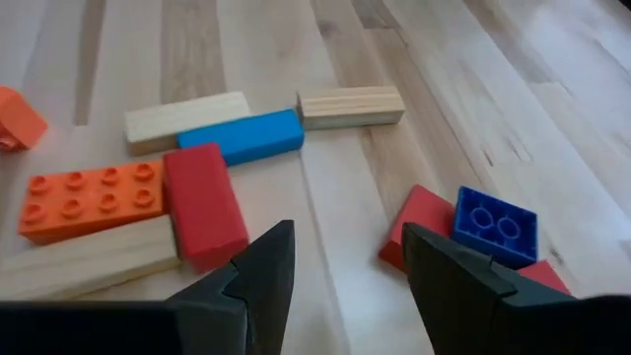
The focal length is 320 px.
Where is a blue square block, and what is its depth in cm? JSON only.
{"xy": [497, 226], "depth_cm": 18.2}
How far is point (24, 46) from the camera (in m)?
0.23
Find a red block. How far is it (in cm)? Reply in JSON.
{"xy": [205, 201], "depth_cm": 15.8}
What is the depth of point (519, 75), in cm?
29.4
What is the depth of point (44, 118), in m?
0.20
